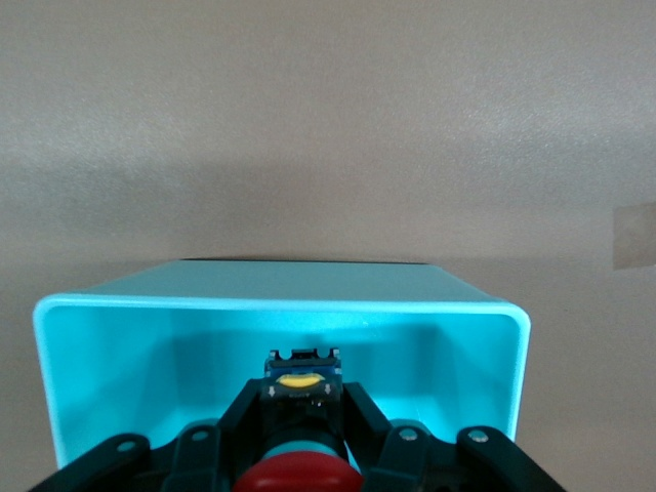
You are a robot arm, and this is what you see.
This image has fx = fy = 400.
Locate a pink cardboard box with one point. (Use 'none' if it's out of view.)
none
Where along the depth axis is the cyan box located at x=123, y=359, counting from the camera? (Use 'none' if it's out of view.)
5.9 inches
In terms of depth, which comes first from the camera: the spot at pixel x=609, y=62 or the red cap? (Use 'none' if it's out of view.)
The red cap
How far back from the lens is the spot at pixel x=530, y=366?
7.5 inches
